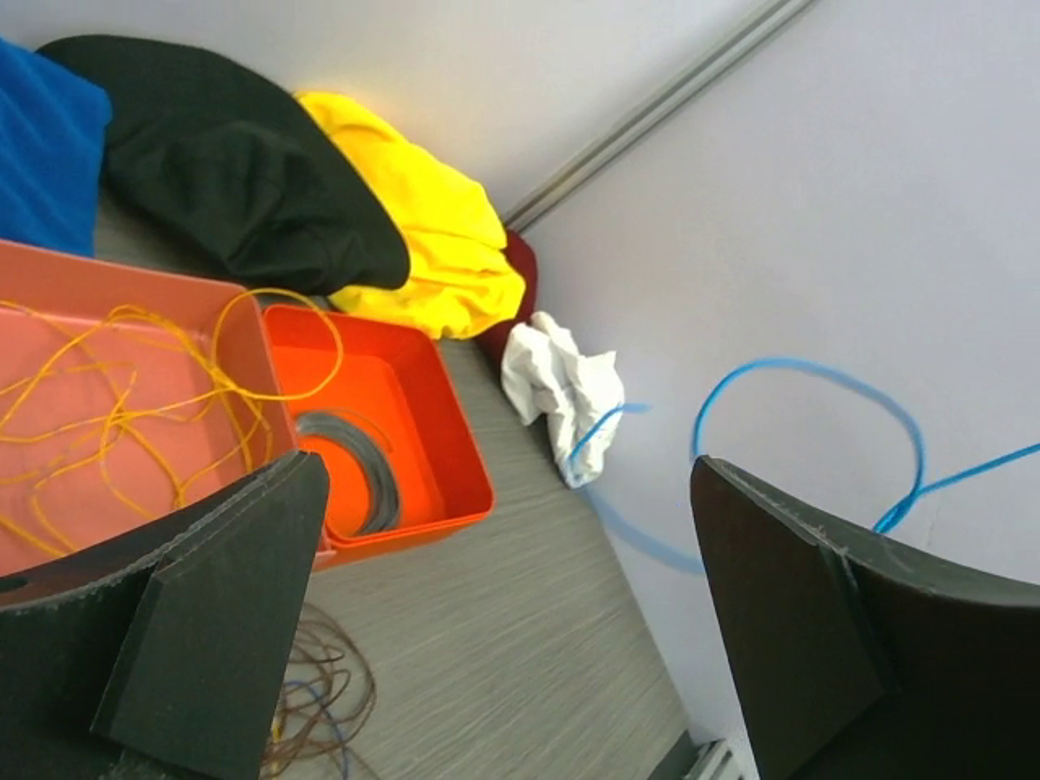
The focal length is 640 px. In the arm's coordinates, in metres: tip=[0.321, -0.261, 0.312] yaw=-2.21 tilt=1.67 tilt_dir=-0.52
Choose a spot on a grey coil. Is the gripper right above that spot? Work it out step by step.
Grey coil: pixel (327, 426)
Going straight down, the gripper lands at: (20, 775)
Offset right in the picture ≈ 0.079 m
Offset up in the picture ≈ 0.264 m
Picture right, in the arm's axes = (cos(yaw), sin(yaw)) = (cos(-2.21), sin(-2.21)) = (-0.597, -0.803)
Picture up, in the arm's axes = (-sin(yaw), cos(yaw)) = (0.803, -0.597)
Move = offset right * picture right + offset up * picture up = 0.079 * (-0.597, -0.803) + 0.264 * (0.803, -0.597) = (0.165, -0.221) m
New position = tip + move = (0.321, -0.261) + (0.165, -0.221) = (0.486, -0.482) m
Length of the move = sqrt(0.165^2 + (-0.221)^2) = 0.276 m
Lined up (within 0.02 m)? 0.276 >= 0.02, so no
